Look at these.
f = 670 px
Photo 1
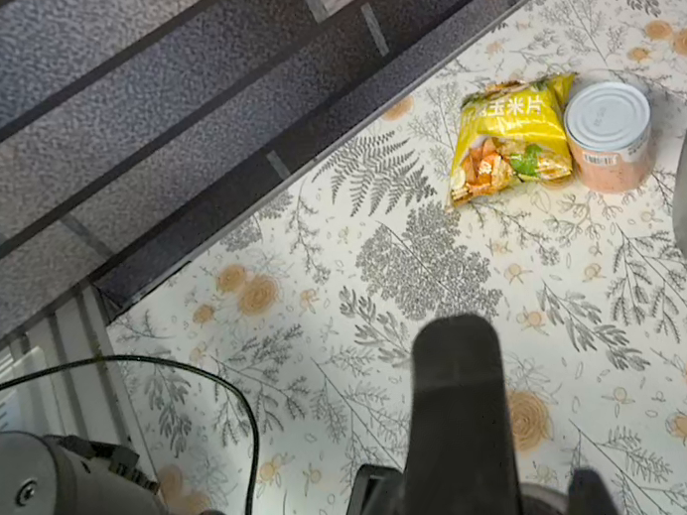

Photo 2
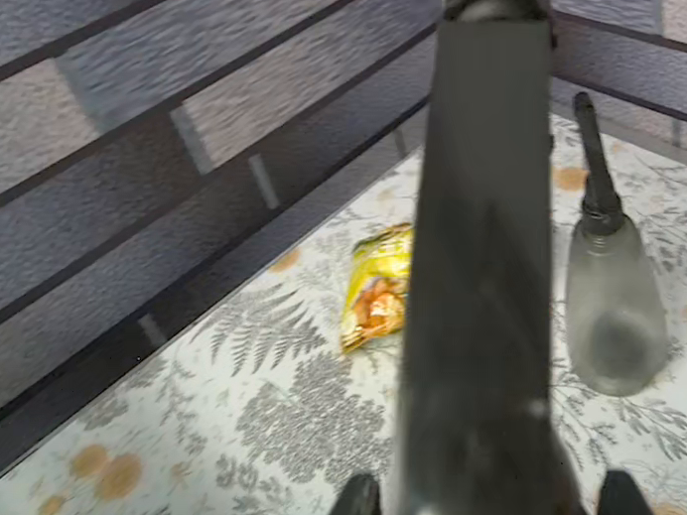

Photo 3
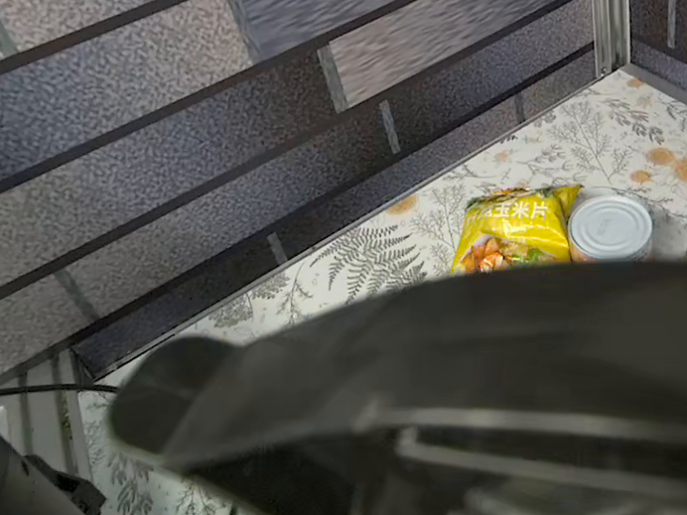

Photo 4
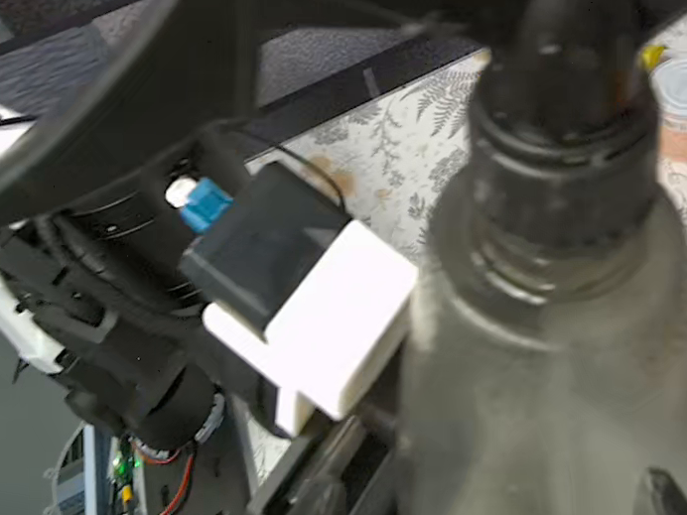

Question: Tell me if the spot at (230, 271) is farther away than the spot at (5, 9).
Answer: Nope.

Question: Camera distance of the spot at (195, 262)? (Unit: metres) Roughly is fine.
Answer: The distance from the camera to the spot at (195, 262) is 0.16 m.

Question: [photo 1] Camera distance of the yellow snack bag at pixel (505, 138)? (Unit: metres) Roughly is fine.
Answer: The camera is separated from the yellow snack bag at pixel (505, 138) by 0.59 m.

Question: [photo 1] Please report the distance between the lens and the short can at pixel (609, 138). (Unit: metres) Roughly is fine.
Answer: The short can at pixel (609, 138) is at a depth of 0.53 m.

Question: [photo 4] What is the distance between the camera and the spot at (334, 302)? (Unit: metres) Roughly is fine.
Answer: Relative to the camera, the spot at (334, 302) sits at a depth of 0.15 m.

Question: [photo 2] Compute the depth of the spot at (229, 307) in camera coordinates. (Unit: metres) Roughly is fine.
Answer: As far as I can tell, the spot at (229, 307) is 0.74 m from the camera.

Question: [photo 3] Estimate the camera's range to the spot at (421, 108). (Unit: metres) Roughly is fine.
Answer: The camera sees the spot at (421, 108) at a depth of 0.79 m.

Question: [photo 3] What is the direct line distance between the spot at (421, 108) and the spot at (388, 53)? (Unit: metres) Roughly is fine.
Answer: The distance of the spot at (421, 108) from the spot at (388, 53) is about 0.09 m.

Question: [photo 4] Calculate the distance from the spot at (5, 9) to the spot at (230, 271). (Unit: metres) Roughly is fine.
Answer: The vector from the spot at (5, 9) to the spot at (230, 271) has a length of 0.60 m.

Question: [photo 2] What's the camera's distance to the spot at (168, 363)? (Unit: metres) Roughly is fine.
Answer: Seen from the camera, the spot at (168, 363) lies at a depth of 0.71 m.

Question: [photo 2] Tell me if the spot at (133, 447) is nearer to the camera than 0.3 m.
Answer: Nope.

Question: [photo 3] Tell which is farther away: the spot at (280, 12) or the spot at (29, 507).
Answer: Of the spot at (280, 12) and the spot at (29, 507), the camera is farther from the spot at (280, 12).

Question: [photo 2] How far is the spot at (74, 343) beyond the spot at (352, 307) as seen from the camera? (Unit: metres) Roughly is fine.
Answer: From the camera, the spot at (74, 343) is more distant than the spot at (352, 307) by 0.10 m.

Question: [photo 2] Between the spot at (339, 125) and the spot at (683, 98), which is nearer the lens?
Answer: Between the spot at (683, 98) and the spot at (339, 125), the one that comes first in depth is the spot at (683, 98).

